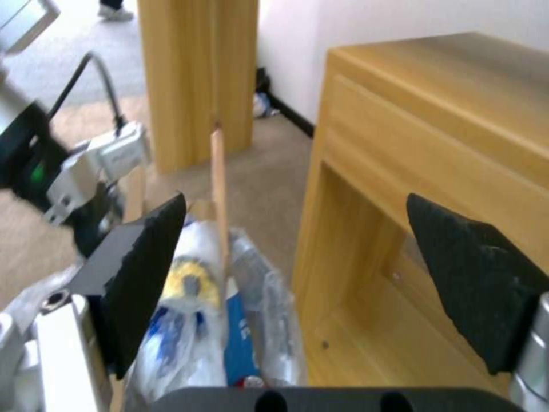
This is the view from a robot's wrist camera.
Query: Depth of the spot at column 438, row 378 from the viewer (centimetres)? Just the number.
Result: 58
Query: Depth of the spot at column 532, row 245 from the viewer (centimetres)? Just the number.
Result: 21
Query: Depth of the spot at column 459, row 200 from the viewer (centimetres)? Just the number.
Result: 24
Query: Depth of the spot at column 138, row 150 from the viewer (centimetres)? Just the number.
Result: 35
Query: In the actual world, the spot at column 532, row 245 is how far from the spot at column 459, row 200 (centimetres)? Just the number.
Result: 5
